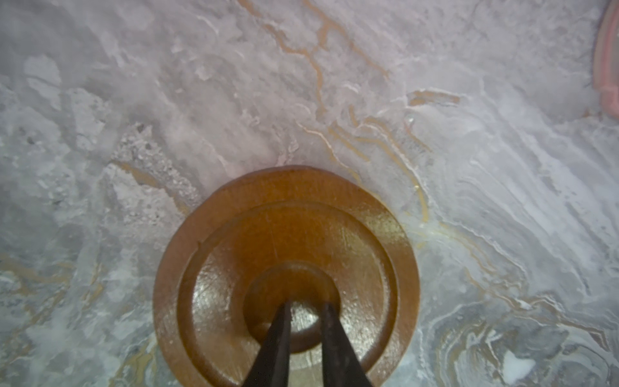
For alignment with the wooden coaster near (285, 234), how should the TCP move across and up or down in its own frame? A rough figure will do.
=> You'd move 9 millimeters to the left and 34 millimeters up.
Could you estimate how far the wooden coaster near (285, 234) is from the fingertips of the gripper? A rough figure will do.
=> It measures 36 millimeters.
